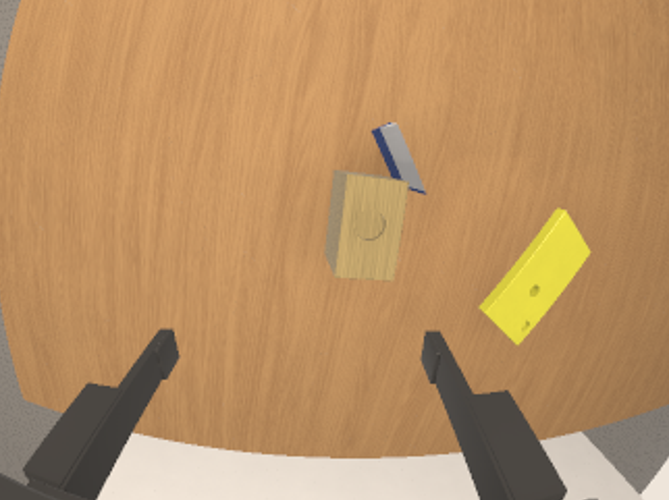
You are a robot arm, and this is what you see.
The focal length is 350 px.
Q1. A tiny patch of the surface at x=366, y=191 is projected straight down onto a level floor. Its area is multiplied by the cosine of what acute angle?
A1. 0 deg.

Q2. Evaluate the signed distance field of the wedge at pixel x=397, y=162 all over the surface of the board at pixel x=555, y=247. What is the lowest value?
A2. 13.1 cm.

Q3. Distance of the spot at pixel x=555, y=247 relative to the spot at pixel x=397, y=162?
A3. 18.5 cm.

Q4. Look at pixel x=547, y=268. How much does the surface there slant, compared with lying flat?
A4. 0 deg.

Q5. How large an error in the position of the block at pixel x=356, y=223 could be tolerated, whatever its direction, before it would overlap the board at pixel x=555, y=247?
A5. 11.7 cm.

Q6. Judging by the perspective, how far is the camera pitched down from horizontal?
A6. 73 deg.

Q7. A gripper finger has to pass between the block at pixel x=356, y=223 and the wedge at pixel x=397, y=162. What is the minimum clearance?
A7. 0.5 cm.

